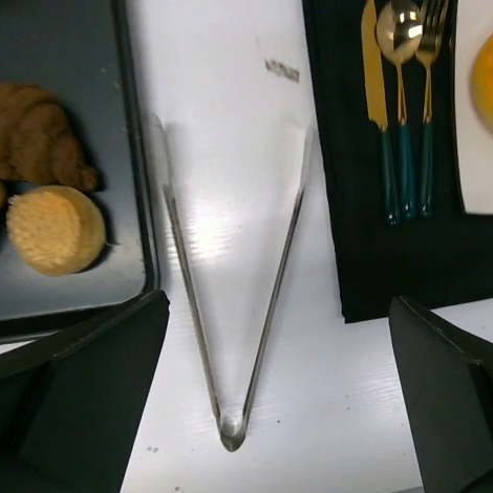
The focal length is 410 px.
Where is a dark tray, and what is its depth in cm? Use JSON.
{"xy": [52, 284], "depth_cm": 32.7}
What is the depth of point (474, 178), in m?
0.35
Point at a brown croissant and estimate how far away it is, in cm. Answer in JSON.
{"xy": [20, 130], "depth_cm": 27.9}
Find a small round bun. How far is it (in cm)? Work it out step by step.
Position in the image: (57, 230)
Edge pixels: (46, 186), (67, 275)
Span in the image = sqrt((67 - 46)^2 + (275 - 186)^2) = 91 px
Physical span ≈ 6.5 cm
Depth = focal length * physical span / span in the image = 410 * 6.5 / 91 = 29.3 cm
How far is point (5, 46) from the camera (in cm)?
31.5
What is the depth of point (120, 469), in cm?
11.3
